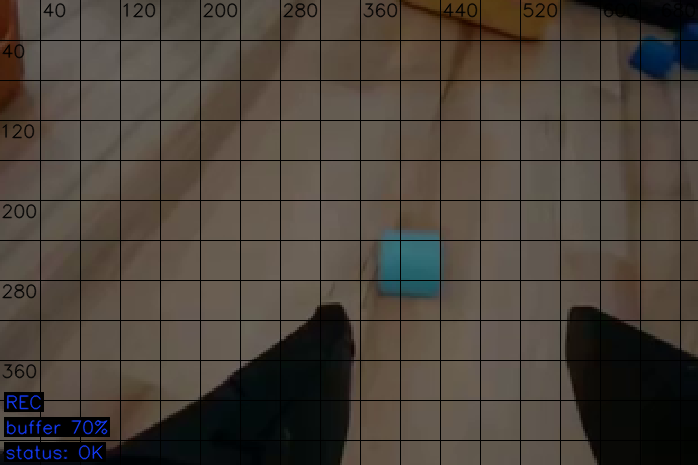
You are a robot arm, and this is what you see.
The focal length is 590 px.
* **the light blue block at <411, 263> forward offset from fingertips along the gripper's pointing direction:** 16.4cm
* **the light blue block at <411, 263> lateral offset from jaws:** left by 1.2cm
